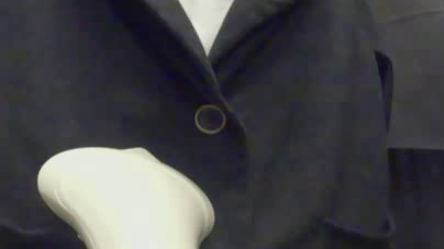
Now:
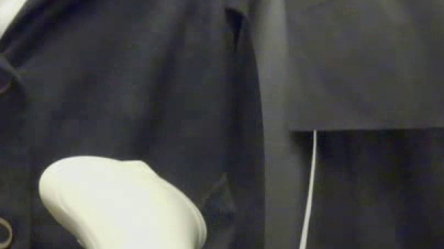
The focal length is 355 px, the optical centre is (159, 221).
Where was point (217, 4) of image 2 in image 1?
[368, 47]
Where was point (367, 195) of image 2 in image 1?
[435, 210]
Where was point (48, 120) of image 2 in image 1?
[262, 163]
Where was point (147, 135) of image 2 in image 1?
[339, 179]
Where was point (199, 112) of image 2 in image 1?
[371, 157]
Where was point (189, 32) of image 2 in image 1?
[357, 78]
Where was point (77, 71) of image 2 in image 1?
[280, 113]
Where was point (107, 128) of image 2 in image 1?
[311, 173]
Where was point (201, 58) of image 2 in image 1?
[368, 105]
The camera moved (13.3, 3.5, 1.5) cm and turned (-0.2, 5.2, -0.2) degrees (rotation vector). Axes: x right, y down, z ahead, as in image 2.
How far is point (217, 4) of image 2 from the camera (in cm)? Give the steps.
Match in image 1: (368, 47)
Lens distortion: too large to triangulate
Depth ≈ 26.9 cm
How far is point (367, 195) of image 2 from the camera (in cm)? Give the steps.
Match in image 1: (435, 210)
Lens distortion: too large to triangulate
Depth ≈ 69.2 cm
